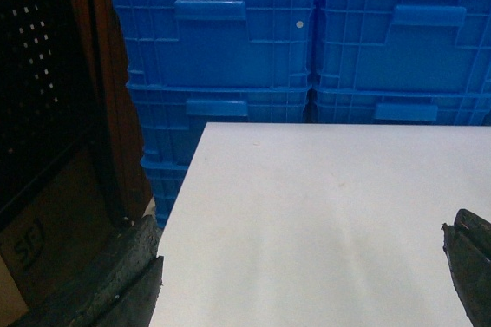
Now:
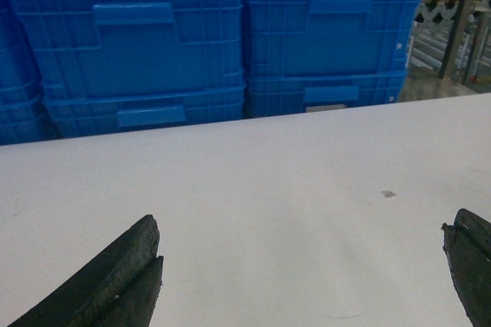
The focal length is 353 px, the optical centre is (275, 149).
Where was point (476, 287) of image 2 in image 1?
on the gripper
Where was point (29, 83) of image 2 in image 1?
[310, 72]
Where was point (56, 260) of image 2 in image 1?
[403, 232]
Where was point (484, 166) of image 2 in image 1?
out of view
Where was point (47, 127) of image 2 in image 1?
[308, 111]
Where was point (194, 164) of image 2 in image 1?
[472, 164]
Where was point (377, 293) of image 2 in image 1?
out of view
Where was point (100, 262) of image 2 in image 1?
on the gripper
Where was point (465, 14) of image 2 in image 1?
out of view
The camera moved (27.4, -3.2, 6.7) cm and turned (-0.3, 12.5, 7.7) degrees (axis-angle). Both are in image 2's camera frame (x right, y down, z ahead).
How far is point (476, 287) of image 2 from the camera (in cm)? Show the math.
Same point in image 1: it moves with the camera, so can't triangulate
Depth by eye ≈ 8.8 cm
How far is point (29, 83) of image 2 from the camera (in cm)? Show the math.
Same point in image 1: (310, 72)
Lens distortion: small
With the camera's turn undone = (310, 72) rotated by (0.3, -12.5, -7.7) degrees = (222, 71)
Disparity in x = 222 − 29 = 193 px
Pixels from centre = 222 − 275 = -53 px
Depth = (focal length × move right − pixels from centre × move ahead) ÷ disparity = (353 × 27.4 − (-53) × 6.7) ÷ 193 = (9672.2 − (-355.1)) ÷ 193 = 10027.3 ÷ 193 = 52.0 cm
